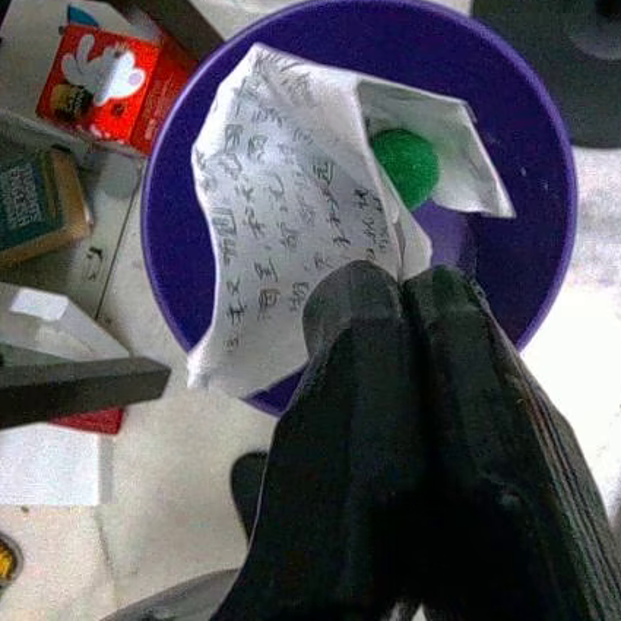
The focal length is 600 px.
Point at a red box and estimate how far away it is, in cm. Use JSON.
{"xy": [111, 88], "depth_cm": 62.8}
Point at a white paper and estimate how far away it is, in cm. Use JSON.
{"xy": [297, 197], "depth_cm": 14.0}
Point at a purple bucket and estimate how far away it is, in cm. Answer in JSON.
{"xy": [414, 43], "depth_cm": 39.3}
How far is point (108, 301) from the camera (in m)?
0.726
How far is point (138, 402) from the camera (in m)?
0.655
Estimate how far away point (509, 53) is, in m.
0.356
